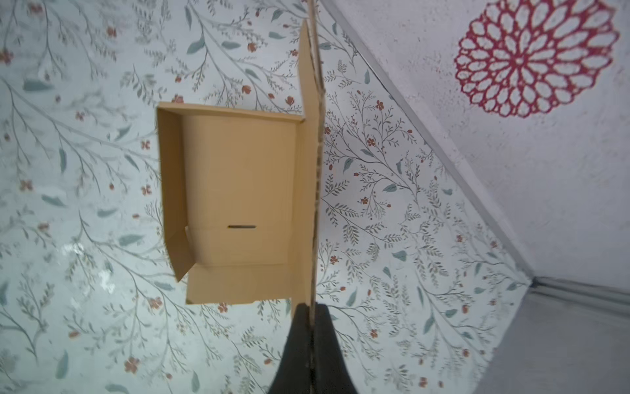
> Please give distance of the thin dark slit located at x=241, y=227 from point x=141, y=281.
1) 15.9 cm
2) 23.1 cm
1
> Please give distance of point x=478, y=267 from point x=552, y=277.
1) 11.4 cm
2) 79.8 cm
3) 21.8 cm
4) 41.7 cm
3
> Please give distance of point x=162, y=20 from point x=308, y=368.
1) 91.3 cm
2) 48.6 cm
2
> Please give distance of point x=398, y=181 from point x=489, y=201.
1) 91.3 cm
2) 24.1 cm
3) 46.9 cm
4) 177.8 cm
2
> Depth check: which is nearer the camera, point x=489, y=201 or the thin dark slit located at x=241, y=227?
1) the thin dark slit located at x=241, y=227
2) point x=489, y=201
1
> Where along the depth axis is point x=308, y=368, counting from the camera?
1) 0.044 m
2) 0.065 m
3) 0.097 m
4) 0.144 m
2
